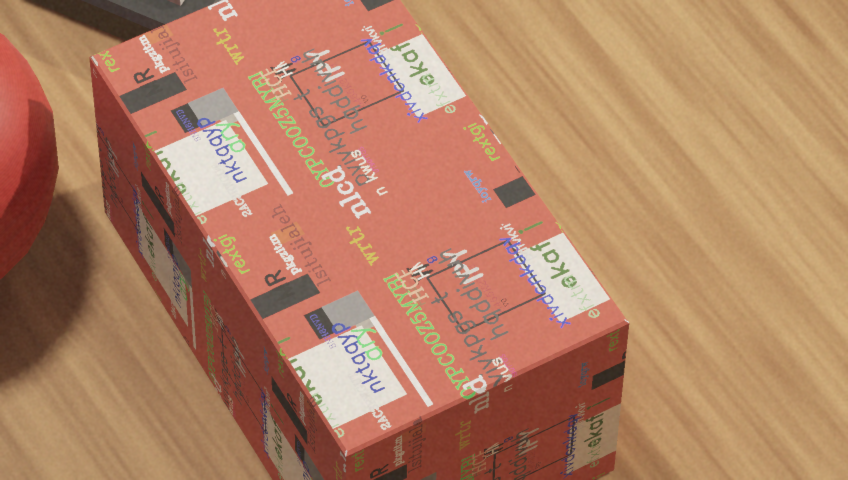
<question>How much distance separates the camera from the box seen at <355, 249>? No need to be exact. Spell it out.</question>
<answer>ninety-one centimetres</answer>
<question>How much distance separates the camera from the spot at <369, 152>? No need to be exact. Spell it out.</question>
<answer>ninety-three centimetres</answer>
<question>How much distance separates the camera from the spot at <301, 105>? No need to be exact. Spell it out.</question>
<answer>ninety-three centimetres</answer>
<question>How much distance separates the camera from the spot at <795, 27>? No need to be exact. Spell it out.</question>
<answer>one hundred four centimetres</answer>
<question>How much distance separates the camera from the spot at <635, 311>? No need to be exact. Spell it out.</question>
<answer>ninety-eight centimetres</answer>
